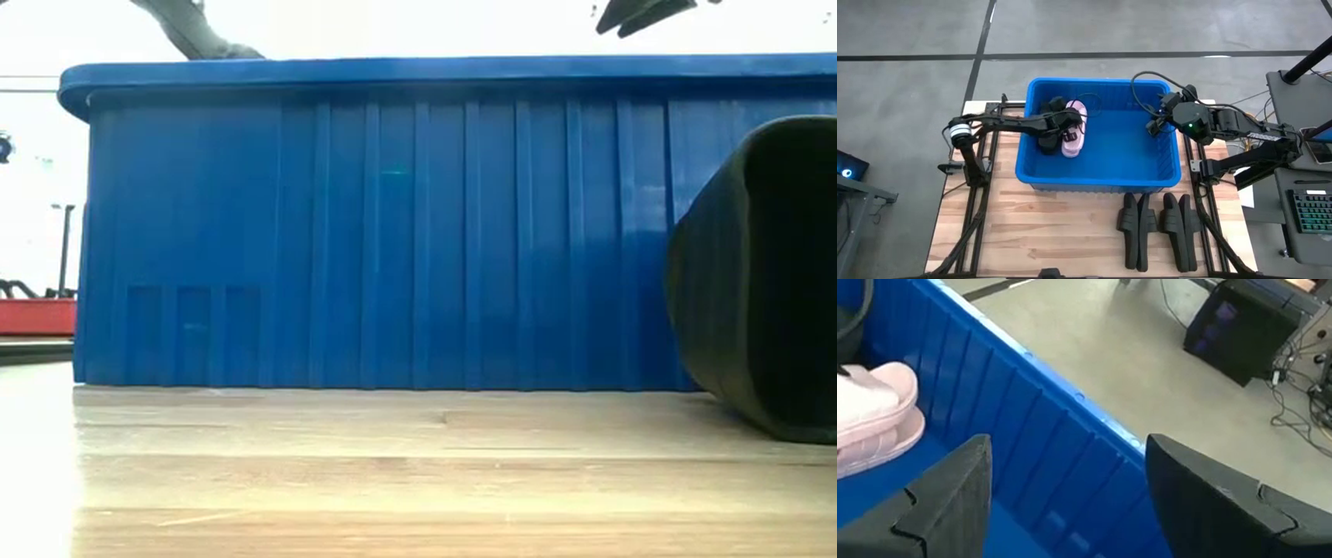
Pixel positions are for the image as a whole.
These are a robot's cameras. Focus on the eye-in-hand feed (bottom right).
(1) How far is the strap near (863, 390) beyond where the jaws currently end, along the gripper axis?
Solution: Approx. 28.9 cm
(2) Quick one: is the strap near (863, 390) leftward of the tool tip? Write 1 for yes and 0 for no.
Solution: 1
